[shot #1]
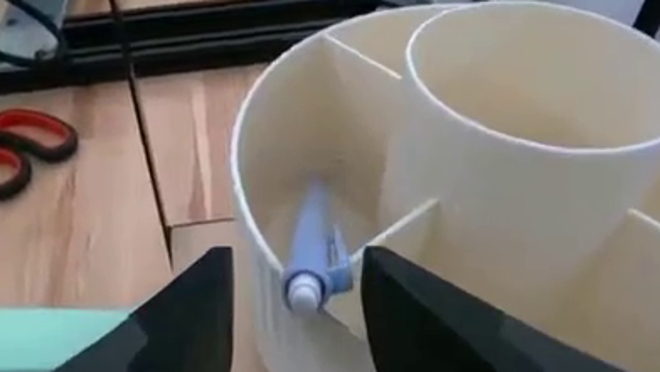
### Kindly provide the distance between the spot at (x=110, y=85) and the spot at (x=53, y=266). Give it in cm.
~17.4 cm

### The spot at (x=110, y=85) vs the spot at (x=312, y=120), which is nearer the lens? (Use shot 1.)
The spot at (x=312, y=120)

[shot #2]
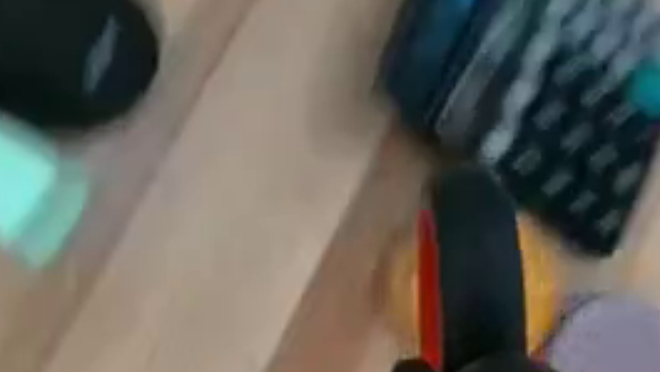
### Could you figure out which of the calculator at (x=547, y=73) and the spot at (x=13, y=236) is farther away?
The calculator at (x=547, y=73)

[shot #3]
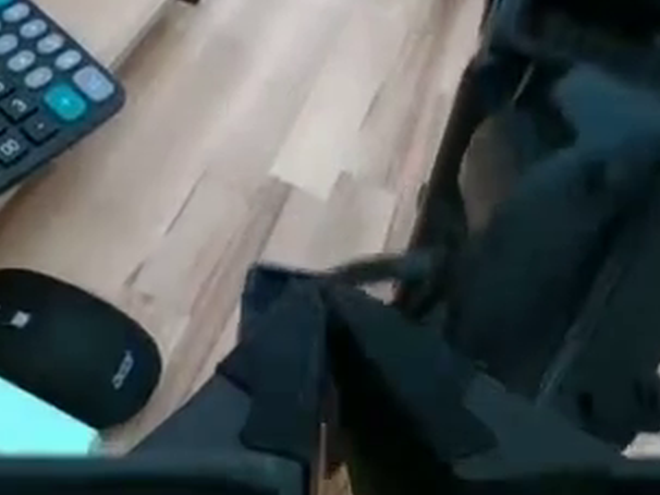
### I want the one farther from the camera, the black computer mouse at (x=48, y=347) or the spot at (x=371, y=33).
The spot at (x=371, y=33)

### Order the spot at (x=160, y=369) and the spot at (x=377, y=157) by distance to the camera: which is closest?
The spot at (x=160, y=369)

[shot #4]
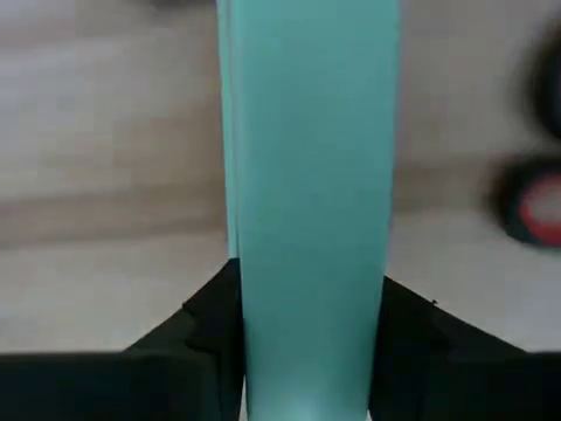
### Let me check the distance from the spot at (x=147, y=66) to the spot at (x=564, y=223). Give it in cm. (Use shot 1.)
~34.6 cm

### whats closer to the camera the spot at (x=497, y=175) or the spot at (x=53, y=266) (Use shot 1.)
The spot at (x=497, y=175)

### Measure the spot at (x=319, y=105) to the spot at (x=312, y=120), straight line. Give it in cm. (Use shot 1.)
~0.6 cm

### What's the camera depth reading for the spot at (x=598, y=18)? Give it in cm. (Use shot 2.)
~34.4 cm

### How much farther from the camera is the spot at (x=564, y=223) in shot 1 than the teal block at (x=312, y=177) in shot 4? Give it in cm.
7.9 cm

